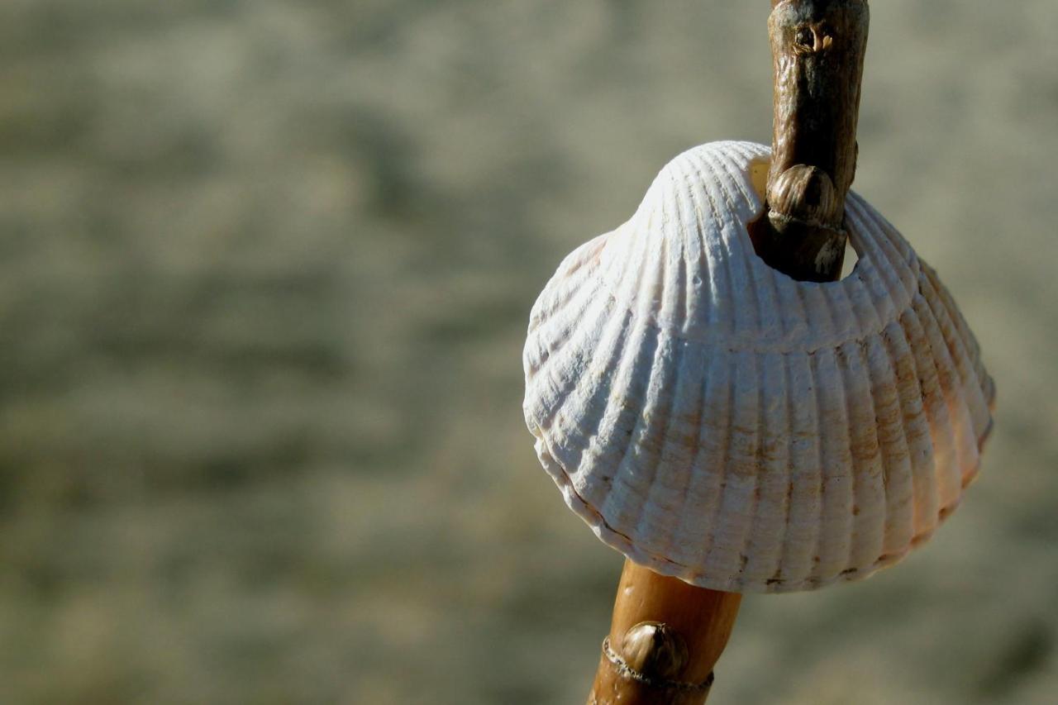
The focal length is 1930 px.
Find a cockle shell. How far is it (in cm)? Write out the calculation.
Pixel: (752, 389)
Edge pixels: (536, 307), (971, 475)
Apparent size = √((971 - 536)² + (475 - 307)²) = 466 px
True size ≈ 3.6 cm
Depth = focal length · true size / apparent size = 1930 · 3.6 / 466 = 14.9 cm
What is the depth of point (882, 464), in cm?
14.9
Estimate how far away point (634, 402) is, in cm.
14.8
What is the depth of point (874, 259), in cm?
14.9
